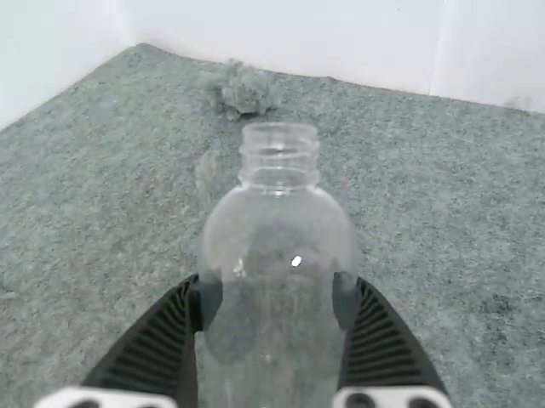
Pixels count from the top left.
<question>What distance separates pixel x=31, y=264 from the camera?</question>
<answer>About 25.6 cm from the camera.</answer>
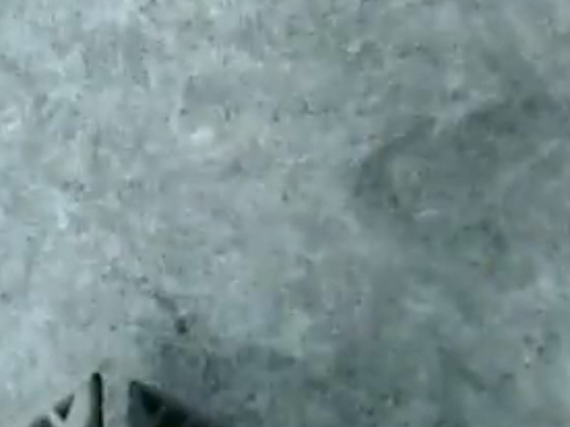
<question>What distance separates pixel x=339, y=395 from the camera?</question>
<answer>About 15.7 cm from the camera.</answer>
